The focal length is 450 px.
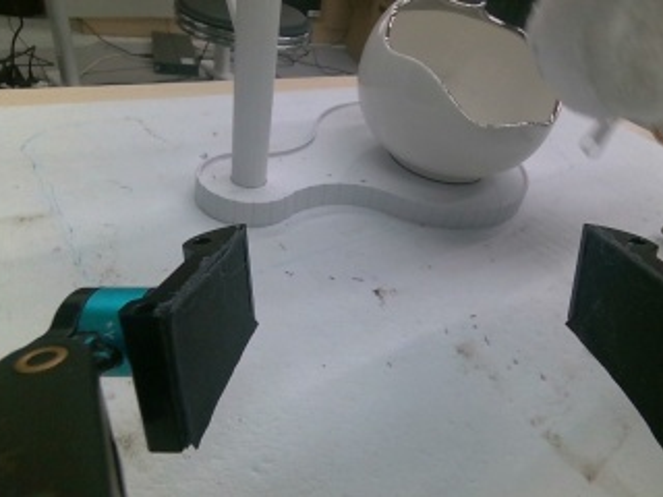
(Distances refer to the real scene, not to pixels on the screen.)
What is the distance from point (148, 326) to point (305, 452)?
0.367 ft

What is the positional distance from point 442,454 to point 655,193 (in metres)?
0.38

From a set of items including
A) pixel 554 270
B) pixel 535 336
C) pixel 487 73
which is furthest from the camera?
pixel 487 73

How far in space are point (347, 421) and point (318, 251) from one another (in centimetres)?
10.2

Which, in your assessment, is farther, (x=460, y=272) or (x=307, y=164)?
(x=307, y=164)

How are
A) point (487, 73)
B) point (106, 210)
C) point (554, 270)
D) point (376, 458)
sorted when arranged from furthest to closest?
point (487, 73)
point (554, 270)
point (106, 210)
point (376, 458)

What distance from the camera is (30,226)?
0.23 m

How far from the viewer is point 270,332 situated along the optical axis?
0.20 m

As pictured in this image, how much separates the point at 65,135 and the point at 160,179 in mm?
75

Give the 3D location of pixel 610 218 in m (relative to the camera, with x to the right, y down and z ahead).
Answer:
(0.225, -0.024, 0.342)

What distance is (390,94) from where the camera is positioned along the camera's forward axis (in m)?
0.26

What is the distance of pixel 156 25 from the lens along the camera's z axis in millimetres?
2219

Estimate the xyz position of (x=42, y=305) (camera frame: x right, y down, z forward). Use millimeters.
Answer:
(-118, 23, 196)

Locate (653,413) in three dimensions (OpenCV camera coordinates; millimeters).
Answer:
(58, 30, 75)

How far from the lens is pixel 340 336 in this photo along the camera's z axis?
206 millimetres

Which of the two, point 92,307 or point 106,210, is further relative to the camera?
point 106,210

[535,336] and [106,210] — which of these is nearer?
[535,336]

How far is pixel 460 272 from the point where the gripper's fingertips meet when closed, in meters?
0.15

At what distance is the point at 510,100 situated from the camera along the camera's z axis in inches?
12.34

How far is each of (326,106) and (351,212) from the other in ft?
0.50

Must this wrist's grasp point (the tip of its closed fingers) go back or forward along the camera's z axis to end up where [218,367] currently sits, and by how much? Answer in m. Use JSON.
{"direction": "back", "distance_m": 0.025}

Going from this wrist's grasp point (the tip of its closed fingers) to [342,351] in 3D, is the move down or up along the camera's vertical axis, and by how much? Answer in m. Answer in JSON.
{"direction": "down", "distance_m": 0.038}

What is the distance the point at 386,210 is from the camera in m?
0.29

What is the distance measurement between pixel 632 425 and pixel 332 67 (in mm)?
2553

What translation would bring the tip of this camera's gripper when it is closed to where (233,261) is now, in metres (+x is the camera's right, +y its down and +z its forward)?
(-0.040, -0.005, -0.016)

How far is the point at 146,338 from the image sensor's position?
71 mm

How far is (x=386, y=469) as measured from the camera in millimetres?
161
